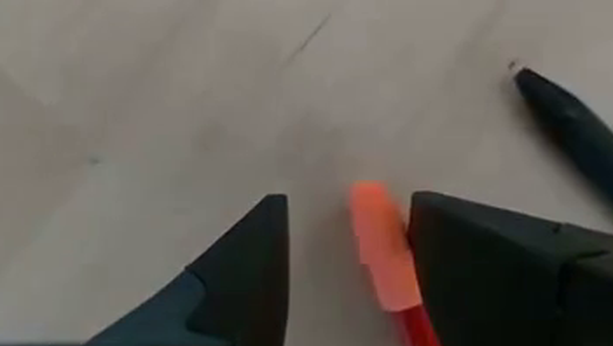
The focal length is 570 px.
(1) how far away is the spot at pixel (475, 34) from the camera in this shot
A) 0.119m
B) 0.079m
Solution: A
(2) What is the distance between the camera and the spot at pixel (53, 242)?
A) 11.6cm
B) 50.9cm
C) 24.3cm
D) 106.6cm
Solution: A
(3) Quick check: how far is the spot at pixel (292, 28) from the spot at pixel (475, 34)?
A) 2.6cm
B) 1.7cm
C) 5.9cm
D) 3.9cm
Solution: D
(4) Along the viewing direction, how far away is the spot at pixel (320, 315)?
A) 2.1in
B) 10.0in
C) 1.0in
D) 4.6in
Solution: D
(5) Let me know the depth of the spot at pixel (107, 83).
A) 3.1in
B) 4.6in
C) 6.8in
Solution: B
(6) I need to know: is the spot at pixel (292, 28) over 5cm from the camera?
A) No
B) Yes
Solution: B
